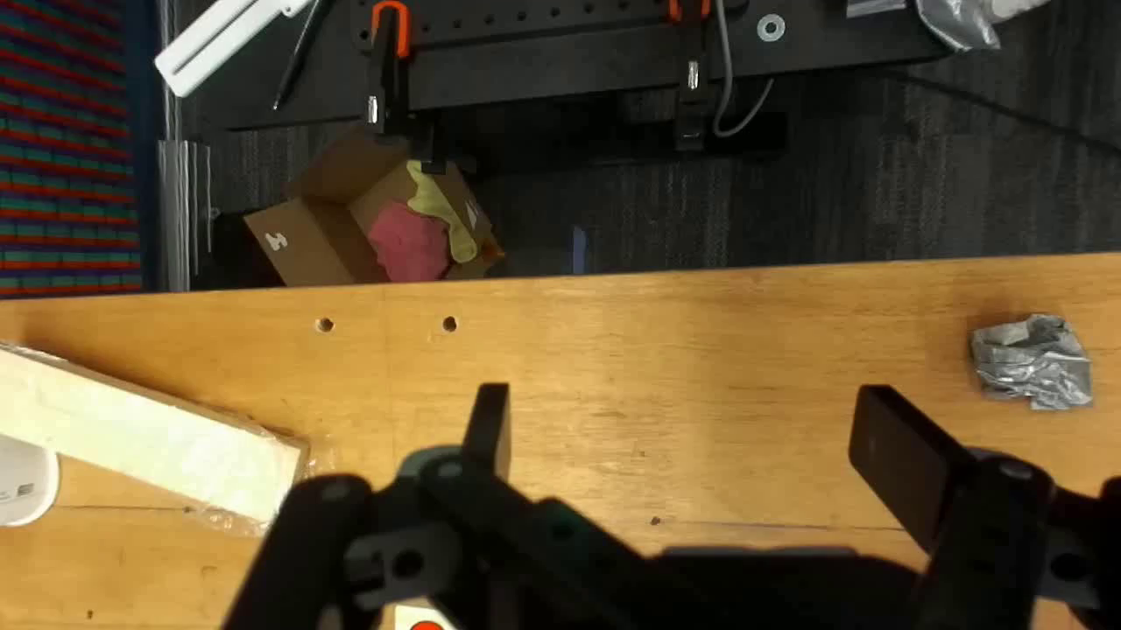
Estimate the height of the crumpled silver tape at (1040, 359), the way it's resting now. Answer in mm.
30 millimetres
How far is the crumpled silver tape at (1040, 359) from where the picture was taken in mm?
298 millimetres
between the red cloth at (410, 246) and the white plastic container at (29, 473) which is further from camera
the red cloth
